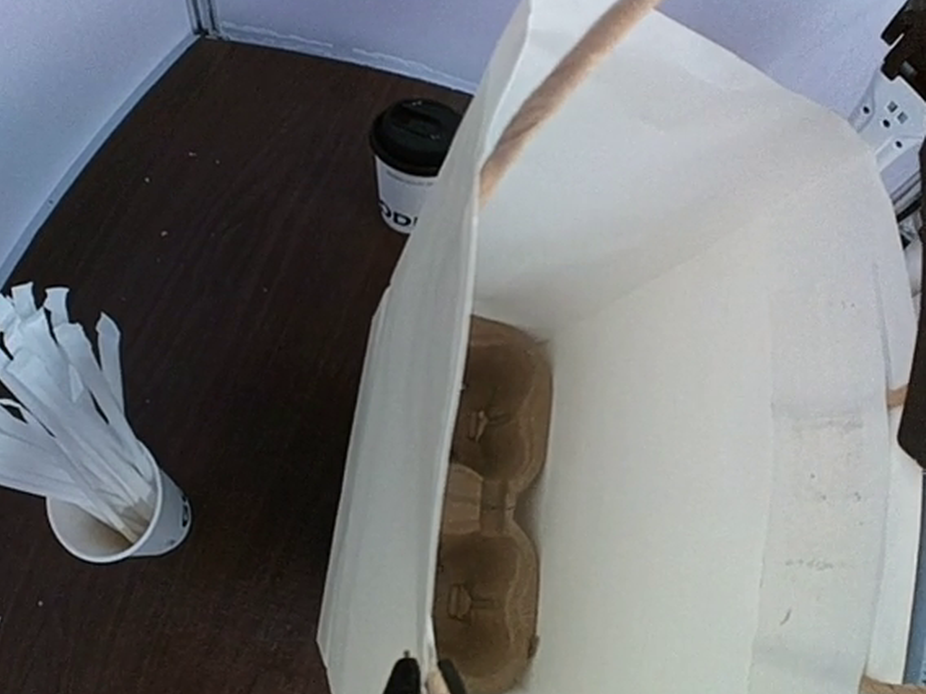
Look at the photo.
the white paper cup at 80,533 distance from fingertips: 0.329 m
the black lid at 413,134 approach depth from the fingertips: 0.408 m
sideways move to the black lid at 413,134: 0.010 m to the left
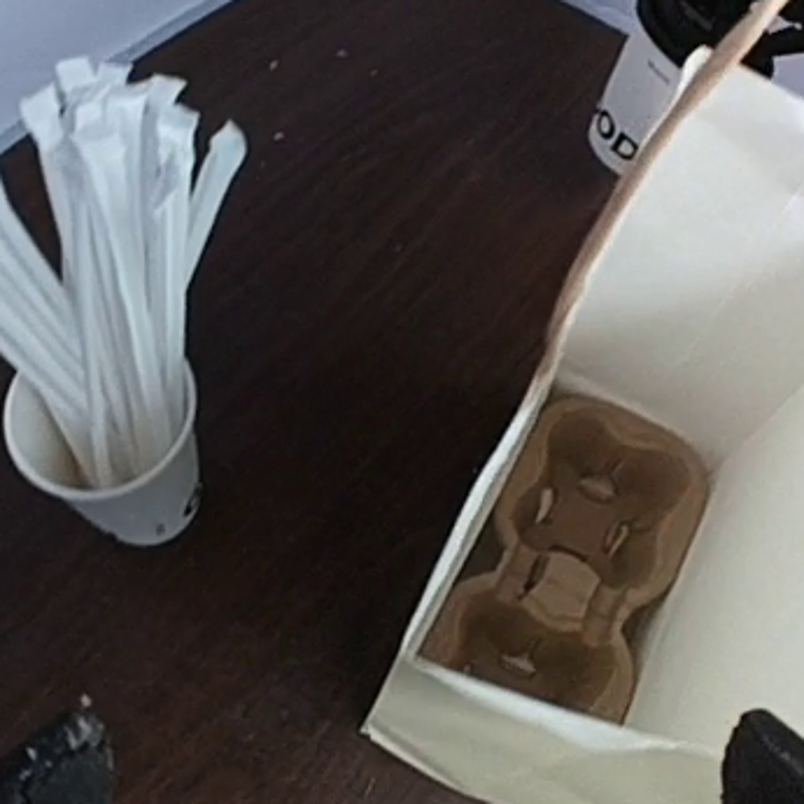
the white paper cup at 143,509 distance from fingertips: 0.272 m
